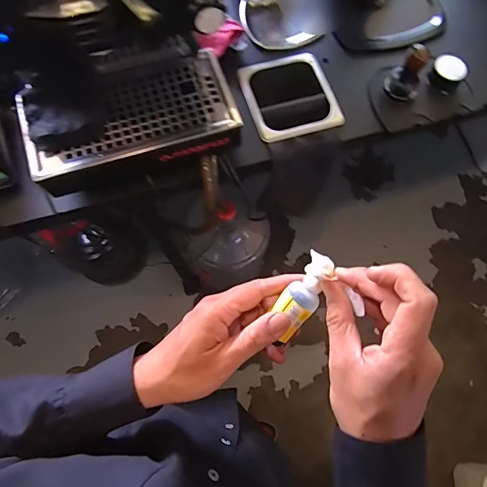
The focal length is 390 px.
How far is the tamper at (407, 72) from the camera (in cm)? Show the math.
Opposite edges: (418, 43), (395, 100)
True span ≈ 11.3 cm
Span in the image = √((418 − 395)² + (100 − 43)²) = 61 px
Distance = focal length × true span / span in the image = 390 × 11.3 / 61 = 72.2 cm
